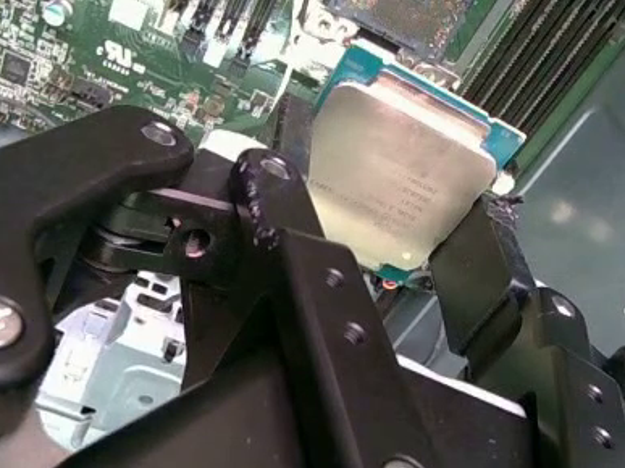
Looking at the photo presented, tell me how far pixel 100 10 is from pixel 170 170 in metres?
0.186

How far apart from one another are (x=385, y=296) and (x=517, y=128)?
0.128 m

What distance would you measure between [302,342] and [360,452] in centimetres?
1.6

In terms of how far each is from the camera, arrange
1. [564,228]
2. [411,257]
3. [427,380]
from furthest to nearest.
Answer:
[564,228] > [411,257] > [427,380]

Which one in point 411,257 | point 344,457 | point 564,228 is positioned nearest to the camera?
point 344,457

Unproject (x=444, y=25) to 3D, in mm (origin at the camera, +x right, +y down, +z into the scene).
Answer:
(53, -83, 249)

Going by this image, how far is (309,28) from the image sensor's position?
0.817 ft

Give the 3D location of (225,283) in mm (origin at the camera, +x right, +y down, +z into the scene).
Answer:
(-15, 8, 110)

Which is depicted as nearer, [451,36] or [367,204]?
[367,204]

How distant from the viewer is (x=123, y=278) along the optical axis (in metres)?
0.101

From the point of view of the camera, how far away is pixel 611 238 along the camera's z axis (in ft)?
0.733

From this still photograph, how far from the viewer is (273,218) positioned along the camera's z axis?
9.7 centimetres

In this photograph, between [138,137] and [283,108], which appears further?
[283,108]

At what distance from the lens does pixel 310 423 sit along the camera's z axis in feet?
0.228

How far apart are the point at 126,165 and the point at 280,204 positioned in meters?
0.024

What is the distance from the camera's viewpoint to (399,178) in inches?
5.68

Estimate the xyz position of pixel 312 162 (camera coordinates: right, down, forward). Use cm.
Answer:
(0.0, -1.6, 14.3)

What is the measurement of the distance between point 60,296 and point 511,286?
0.267ft

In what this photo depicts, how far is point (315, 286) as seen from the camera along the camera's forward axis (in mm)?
83

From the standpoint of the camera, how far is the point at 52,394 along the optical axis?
0.910 feet

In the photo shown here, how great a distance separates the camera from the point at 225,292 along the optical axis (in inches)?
4.34

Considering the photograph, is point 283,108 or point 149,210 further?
point 283,108

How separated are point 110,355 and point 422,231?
0.157m
